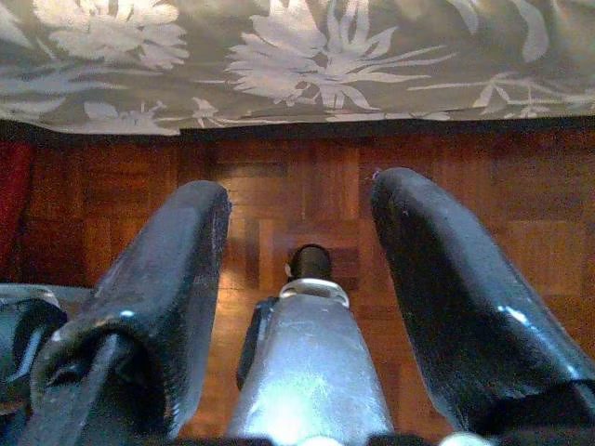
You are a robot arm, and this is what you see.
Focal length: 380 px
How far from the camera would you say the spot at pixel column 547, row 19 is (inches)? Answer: 11.6
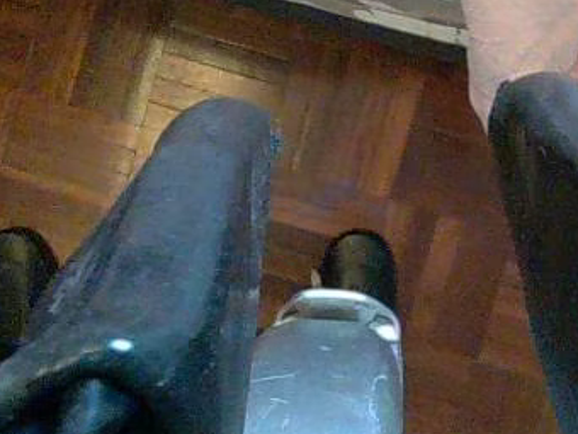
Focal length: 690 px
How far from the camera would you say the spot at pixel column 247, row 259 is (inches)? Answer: 2.8
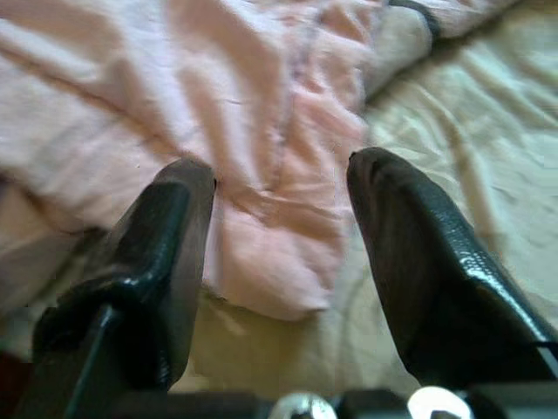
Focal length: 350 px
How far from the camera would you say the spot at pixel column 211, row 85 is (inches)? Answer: 7.6
